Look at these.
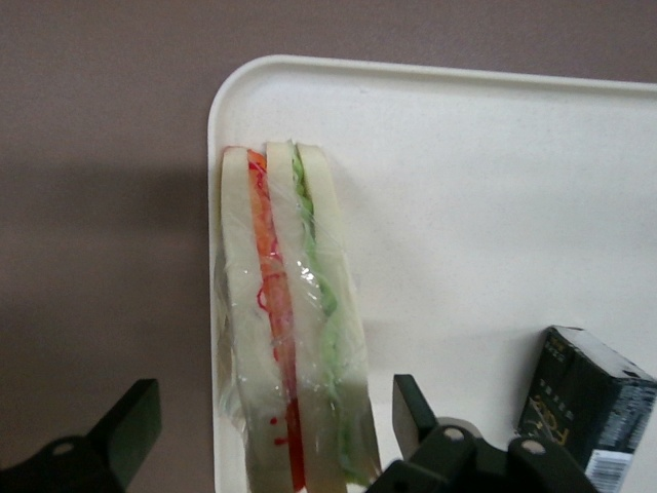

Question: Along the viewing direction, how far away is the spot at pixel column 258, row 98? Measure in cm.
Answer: 19.3

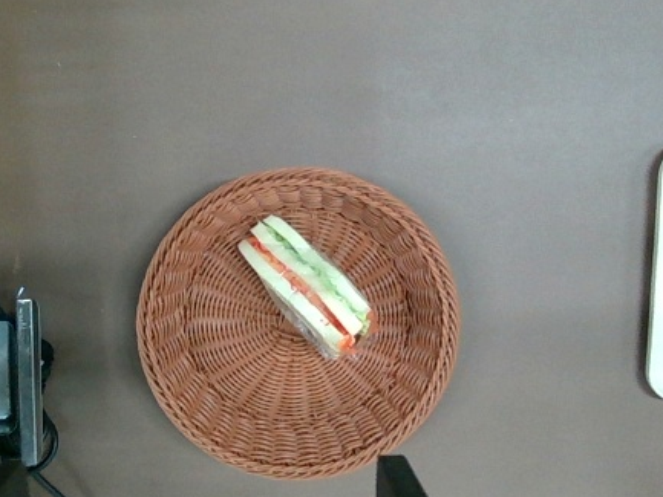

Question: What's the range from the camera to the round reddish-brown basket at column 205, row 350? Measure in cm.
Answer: 57.8

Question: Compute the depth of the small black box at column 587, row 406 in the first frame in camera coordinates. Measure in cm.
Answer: 19.0

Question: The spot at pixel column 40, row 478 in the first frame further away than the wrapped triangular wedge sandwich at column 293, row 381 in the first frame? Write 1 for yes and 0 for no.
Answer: 0

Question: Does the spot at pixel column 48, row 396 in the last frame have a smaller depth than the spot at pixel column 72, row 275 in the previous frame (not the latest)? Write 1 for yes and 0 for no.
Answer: 0

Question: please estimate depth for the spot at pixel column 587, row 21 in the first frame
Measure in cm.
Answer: 19.1

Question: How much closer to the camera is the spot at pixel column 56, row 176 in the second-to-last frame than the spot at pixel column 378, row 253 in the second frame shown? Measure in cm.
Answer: 37.6

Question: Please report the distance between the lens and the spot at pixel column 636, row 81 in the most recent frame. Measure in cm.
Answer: 59.4

